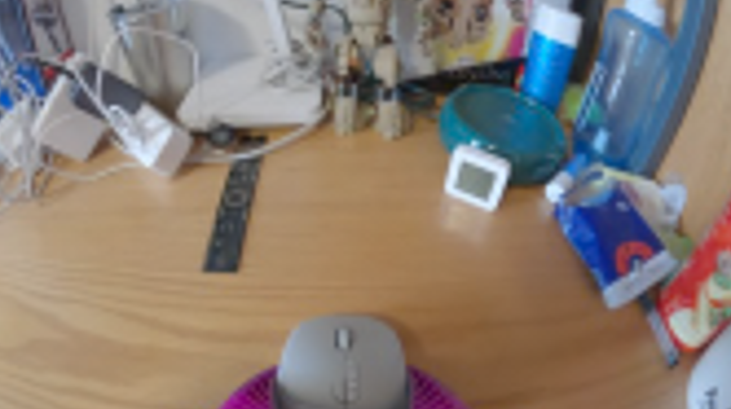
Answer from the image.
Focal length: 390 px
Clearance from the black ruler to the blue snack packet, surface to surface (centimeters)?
23.5
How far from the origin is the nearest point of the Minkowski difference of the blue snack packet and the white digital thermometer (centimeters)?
4.4
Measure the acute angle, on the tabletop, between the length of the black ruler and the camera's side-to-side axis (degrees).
87
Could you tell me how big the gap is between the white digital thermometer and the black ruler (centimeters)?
15.2
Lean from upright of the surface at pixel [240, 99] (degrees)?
87
